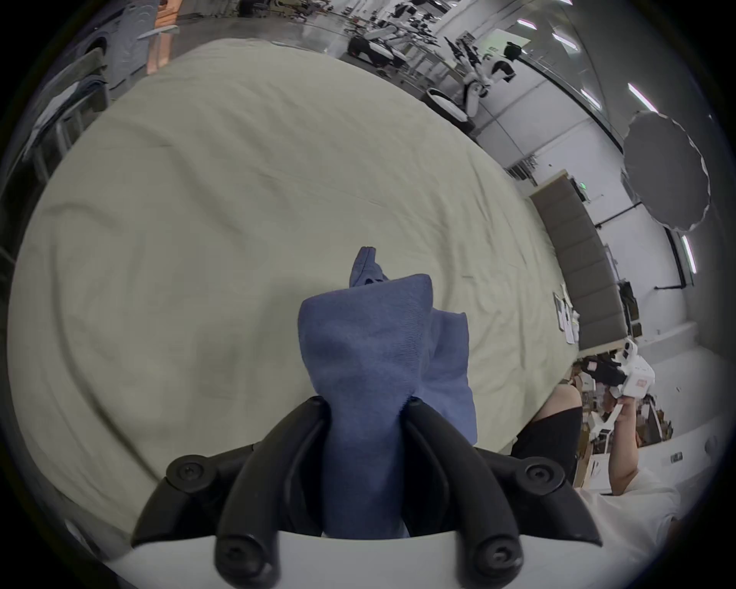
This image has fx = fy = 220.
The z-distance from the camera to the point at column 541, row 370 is 459 millimetres.
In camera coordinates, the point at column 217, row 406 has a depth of 132 millimetres.
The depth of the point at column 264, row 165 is 222 millimetres.
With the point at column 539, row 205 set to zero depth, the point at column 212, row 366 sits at -1013 millimetres.
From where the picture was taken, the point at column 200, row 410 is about 124 millimetres away.
